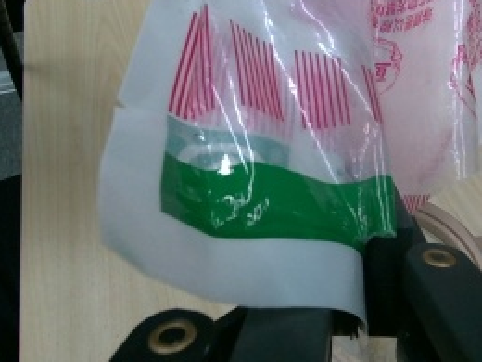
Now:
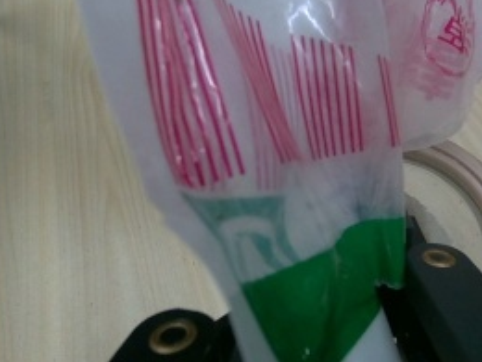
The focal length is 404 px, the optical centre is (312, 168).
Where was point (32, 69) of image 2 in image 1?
[64, 115]
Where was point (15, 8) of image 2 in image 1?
[49, 57]
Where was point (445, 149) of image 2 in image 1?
[432, 213]
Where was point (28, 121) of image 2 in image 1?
[60, 163]
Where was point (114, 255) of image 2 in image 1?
[138, 291]
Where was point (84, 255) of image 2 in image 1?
[111, 290]
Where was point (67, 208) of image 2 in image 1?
[96, 246]
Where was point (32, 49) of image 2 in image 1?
[64, 96]
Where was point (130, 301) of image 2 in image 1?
hidden
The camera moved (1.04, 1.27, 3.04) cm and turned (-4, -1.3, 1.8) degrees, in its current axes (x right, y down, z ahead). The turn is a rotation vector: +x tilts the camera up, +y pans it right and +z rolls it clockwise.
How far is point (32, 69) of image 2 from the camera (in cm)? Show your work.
Match in image 1: (64, 115)
Lens distortion: small
With the camera's turn undone = (64, 115) rotated by (4, 1.3, -1.8) degrees = (72, 95)
Shift in x = 72 - 32 = 40 px
Pixels from centre = 72 - 312 = -240 px
Depth = (focal length * move right - pixels from centre * move ahead) / shift = (404 * 1.04 - (-240) * 3.04) / 40 = (420.16 - (-729.6)) / 40 = 1149.76 / 40 = 28.7 cm
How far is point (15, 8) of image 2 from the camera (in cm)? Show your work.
Match in image 1: (49, 57)
Lens distortion: small
With the camera's turn undone = (49, 57) rotated by (4, 1.3, -1.8) degrees = (53, 36)
Shift in x = 53 - 15 = 38 px
Pixels from centre = 53 - 312 = -259 px
Depth = (focal length * move right - pixels from centre * move ahead) / shift = (404 * 1.04 - (-259) * 3.04) / 38 = (420.16 - (-787.36)) / 38 = 1207.52 / 38 = 31.8 cm
